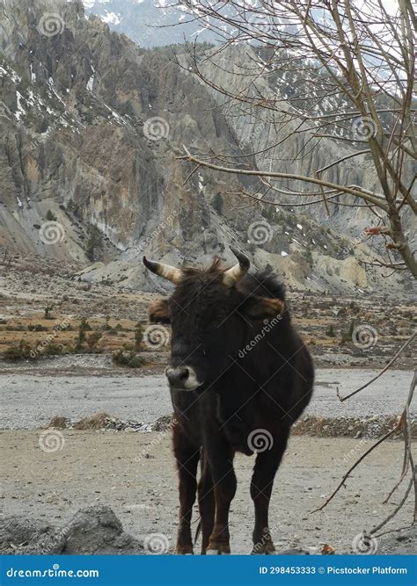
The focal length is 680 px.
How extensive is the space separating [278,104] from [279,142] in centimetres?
133

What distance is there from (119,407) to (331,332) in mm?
25097

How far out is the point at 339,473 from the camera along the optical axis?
1083cm

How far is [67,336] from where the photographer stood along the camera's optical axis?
3625 cm

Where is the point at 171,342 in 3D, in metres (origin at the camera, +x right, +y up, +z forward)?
(-0.30, -0.40, 5.52)

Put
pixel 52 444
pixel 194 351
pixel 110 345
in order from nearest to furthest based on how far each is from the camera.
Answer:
pixel 194 351 → pixel 52 444 → pixel 110 345

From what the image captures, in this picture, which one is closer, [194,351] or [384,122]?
[194,351]

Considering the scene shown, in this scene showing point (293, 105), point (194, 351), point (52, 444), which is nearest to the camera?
point (194, 351)

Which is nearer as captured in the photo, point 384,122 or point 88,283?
point 384,122

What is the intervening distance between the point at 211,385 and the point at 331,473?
5985 mm

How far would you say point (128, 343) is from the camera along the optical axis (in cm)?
3516

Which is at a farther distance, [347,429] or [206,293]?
[347,429]

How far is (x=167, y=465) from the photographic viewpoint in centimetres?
1184

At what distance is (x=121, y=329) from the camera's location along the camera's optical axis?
4131 cm

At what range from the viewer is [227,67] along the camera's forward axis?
6762mm

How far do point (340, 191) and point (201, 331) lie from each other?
5.15ft

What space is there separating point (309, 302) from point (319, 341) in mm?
33139

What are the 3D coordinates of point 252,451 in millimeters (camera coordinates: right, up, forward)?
(394, -1403, 5984)

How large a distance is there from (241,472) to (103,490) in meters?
2.46

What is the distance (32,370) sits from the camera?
89.0 feet

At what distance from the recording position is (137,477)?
35.2 ft

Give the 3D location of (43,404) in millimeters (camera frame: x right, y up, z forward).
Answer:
(-4858, -3291, 19891)

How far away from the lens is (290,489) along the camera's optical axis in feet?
32.2
